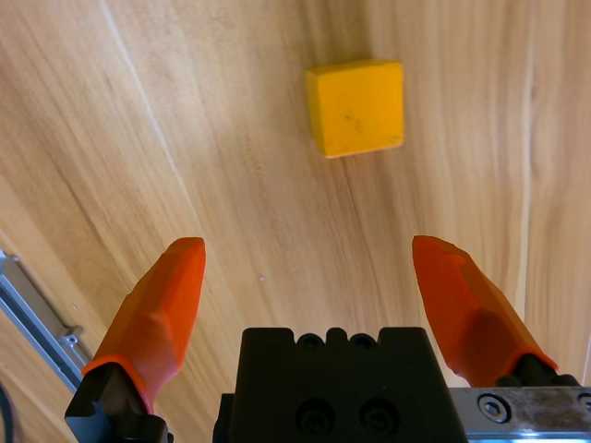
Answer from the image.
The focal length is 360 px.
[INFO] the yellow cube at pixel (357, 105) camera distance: 0.170m
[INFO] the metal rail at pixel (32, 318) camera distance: 0.226m
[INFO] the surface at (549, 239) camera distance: 0.270m
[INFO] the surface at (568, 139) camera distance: 0.235m
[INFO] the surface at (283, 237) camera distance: 0.240m
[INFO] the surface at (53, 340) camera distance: 0.236m
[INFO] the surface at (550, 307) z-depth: 0.302m
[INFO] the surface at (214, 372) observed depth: 0.285m
